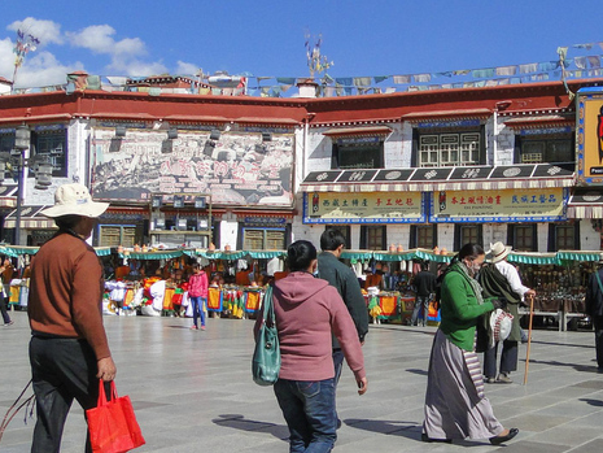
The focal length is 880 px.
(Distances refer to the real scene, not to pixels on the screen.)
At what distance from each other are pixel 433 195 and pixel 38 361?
23644mm

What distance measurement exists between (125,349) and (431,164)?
52.4 ft

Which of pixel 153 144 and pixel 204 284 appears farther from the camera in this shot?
pixel 153 144

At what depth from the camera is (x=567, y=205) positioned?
25.8 m

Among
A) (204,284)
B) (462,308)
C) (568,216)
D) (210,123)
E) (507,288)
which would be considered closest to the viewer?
(462,308)

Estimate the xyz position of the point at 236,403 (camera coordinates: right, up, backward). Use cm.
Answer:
(-67, -182, -919)

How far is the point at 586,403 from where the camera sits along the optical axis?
368 inches

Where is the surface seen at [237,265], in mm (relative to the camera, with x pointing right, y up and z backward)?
(-1911, -1178, -26964)

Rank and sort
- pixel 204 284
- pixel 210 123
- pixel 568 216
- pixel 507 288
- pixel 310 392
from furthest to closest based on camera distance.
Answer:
pixel 210 123, pixel 568 216, pixel 204 284, pixel 507 288, pixel 310 392

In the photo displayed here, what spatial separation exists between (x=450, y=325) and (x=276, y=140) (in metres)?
23.9

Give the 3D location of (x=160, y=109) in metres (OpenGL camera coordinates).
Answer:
(-4.90, 4.06, -31.27)

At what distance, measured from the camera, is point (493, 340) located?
27.7ft

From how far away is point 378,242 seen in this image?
2911 cm

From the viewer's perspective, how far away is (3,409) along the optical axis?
866cm

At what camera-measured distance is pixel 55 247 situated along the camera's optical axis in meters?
4.93

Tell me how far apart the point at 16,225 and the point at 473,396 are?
25.5 metres

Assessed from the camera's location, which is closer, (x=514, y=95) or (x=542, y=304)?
(x=542, y=304)

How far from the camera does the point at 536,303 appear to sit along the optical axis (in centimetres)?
2086

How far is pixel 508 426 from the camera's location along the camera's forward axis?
7.88 meters

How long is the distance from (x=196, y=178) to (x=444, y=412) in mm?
23909

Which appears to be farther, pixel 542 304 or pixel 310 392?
pixel 542 304

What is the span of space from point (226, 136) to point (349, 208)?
4985mm

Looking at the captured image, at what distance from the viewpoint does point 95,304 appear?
191 inches
